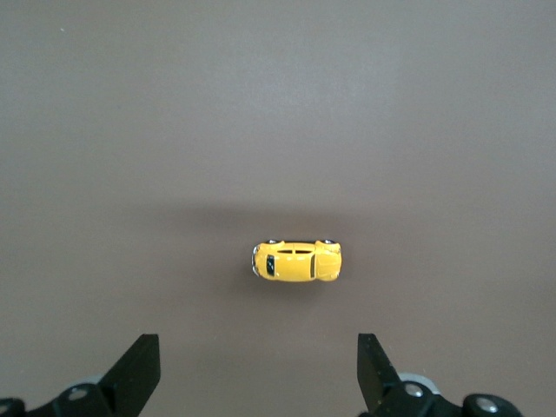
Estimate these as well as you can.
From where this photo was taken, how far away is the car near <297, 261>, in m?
0.395 metres
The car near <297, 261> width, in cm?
4.8 centimetres
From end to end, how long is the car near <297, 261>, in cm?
10.9 centimetres
